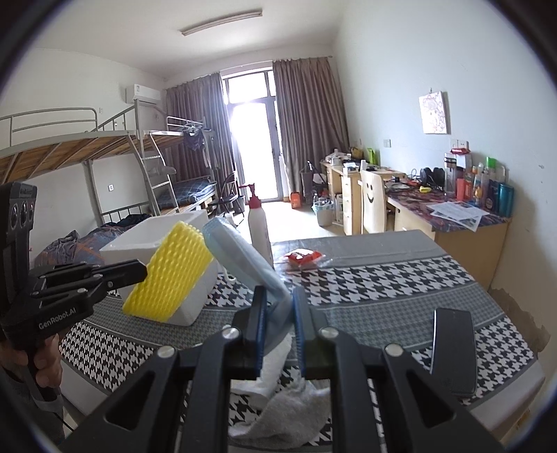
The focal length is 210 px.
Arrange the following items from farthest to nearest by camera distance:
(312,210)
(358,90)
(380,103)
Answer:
(312,210) > (358,90) > (380,103)

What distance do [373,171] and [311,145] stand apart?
196.2 cm

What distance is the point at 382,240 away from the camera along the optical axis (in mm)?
544

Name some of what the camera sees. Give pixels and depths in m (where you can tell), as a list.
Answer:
- black phone [453,351]
- sleeve [170,271]: 0.179 m
- white foam box [157,233]: 0.437 m
- houndstooth table [383,278]: 0.392 m

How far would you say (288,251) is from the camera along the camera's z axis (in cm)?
55.8

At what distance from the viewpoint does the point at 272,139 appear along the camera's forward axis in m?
3.650

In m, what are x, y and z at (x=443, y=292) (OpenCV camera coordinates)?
(0.315, 0.106, 0.310)

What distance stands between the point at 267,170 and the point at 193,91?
2221 millimetres

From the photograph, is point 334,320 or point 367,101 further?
point 367,101

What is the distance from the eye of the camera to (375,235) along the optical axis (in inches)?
22.77

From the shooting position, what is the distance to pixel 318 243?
581 mm

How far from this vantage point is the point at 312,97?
3.158m

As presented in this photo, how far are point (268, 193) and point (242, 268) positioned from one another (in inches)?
158.29

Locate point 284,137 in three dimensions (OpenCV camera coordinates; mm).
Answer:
(94, -1753, 3481)

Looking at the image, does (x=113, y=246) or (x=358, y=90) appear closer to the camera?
(x=113, y=246)

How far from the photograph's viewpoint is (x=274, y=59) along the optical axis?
288.1cm

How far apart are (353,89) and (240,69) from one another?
2.131 meters

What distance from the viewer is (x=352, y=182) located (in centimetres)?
174.0
